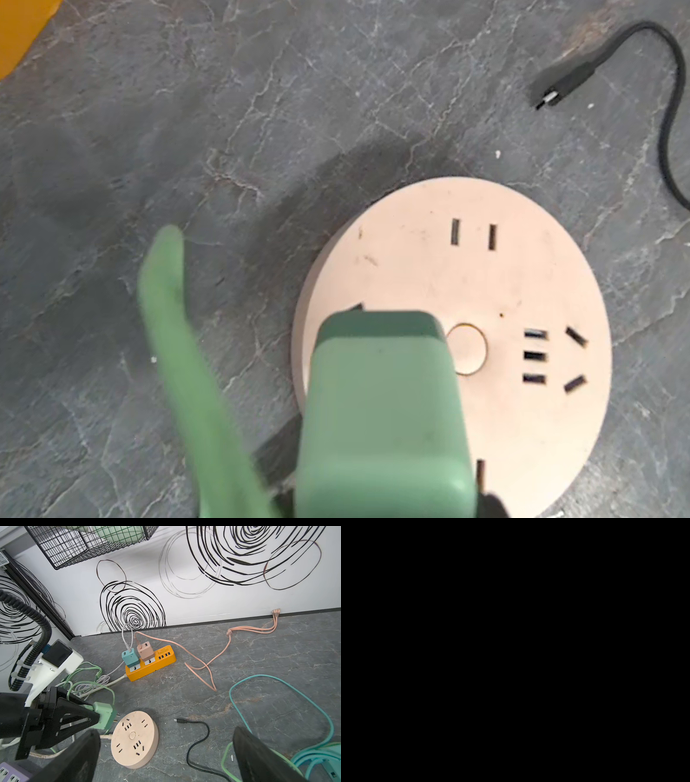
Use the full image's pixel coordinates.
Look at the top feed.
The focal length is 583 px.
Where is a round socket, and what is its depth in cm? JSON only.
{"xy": [516, 290], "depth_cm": 18.5}
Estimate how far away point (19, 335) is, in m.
0.174
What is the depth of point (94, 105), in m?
0.190
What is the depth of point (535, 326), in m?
0.184
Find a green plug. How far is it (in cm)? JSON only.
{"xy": [386, 424], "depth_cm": 8.7}
